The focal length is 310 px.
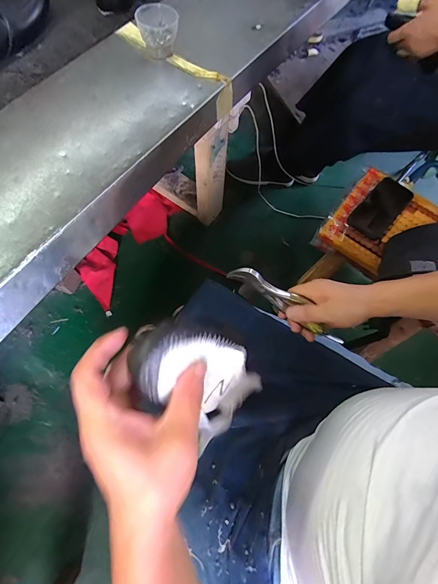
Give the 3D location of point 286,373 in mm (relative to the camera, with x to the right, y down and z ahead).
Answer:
(101, 121, 458)

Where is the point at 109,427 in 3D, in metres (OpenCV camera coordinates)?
(-0.074, 0.092, 0.209)

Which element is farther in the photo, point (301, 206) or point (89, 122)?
point (301, 206)

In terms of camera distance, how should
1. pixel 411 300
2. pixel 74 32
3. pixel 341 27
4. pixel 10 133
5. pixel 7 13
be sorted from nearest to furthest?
pixel 411 300, pixel 10 133, pixel 7 13, pixel 74 32, pixel 341 27

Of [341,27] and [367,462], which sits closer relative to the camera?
[367,462]

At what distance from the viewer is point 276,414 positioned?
1.452 feet

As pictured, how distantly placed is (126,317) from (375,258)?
772 millimetres

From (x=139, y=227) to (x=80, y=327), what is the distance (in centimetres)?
39.7

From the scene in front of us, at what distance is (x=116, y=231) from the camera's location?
111.6cm

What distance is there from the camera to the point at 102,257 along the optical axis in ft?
3.462

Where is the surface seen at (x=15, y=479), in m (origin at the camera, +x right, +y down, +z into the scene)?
(-0.591, 0.541, 0.898)

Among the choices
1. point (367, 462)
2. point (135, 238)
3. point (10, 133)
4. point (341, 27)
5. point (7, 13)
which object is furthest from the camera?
point (341, 27)

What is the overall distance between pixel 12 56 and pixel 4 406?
2.898 feet

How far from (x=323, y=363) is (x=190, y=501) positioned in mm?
267

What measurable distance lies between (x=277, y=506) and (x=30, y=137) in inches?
23.72

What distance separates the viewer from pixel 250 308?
52.6 cm

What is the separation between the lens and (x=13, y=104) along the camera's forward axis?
0.438 metres

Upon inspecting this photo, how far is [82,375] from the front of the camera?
0.218 meters

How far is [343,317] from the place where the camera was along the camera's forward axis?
40.2 centimetres

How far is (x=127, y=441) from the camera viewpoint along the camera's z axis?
8.25 inches

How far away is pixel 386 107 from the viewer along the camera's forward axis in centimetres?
73.5

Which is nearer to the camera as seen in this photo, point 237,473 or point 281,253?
point 237,473

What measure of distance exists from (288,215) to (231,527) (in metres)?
0.983
